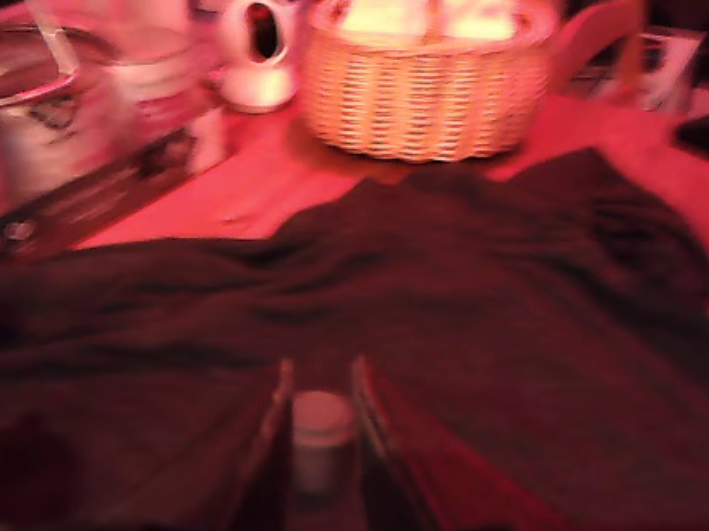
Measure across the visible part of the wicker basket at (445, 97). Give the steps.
Actual span: about 21.8 cm
Opposite edges: (303, 77), (548, 80)
Span in the image = sqrt((548 - 303)^2 + (80 - 77)^2) = 245 px
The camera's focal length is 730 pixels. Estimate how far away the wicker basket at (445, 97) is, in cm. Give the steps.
Depth = focal length * actual span / span in the image = 730 * 21.8 / 245 = 65.0 cm
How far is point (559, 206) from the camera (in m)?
0.476
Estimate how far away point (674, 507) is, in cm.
34.0
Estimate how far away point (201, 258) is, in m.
0.487
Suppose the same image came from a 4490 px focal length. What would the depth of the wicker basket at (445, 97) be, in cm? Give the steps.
Depth = focal length * actual span / span in the image = 4490 * 21.8 / 245 = 399.5 cm
